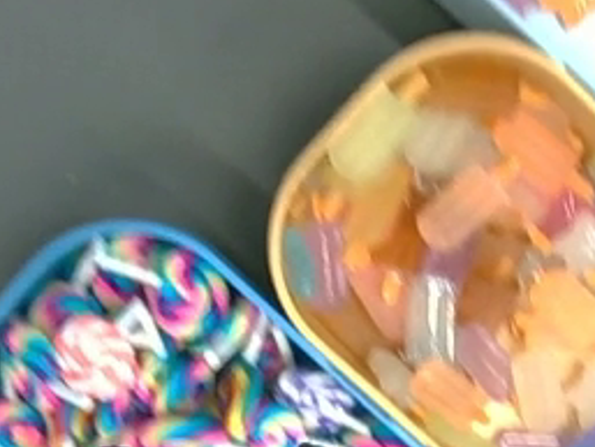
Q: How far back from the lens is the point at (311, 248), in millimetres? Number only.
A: 278
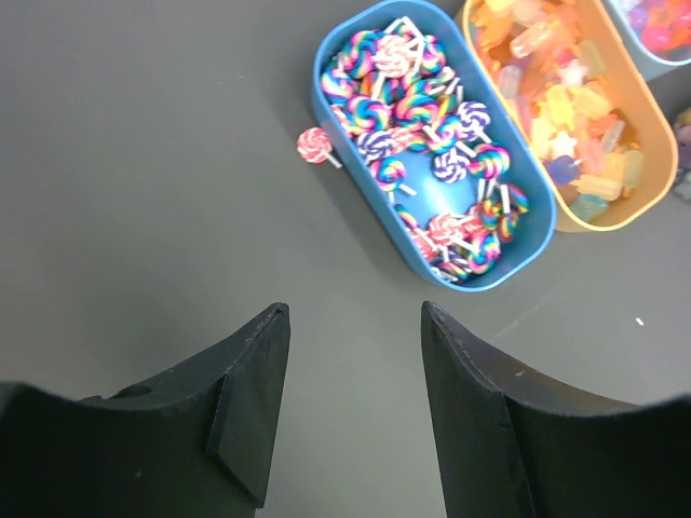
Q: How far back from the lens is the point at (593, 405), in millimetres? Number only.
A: 62
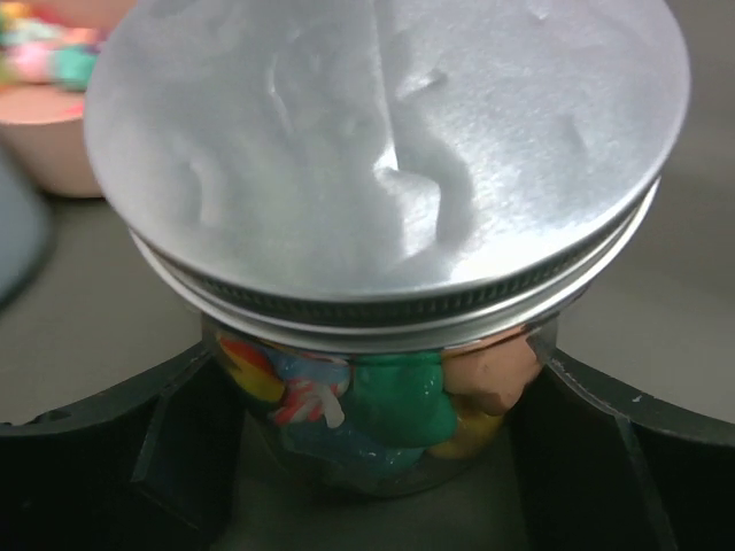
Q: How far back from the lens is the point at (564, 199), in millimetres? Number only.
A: 58
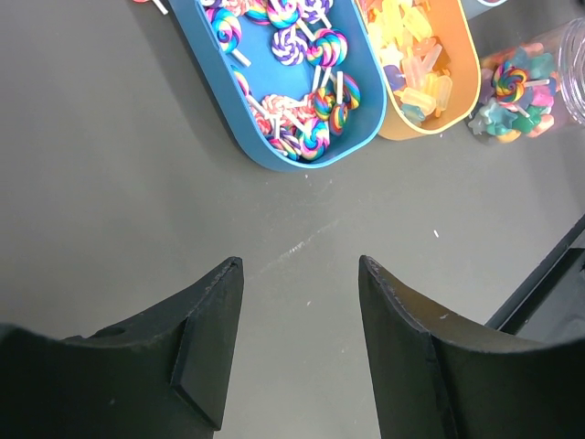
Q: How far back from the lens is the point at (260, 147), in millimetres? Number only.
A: 206
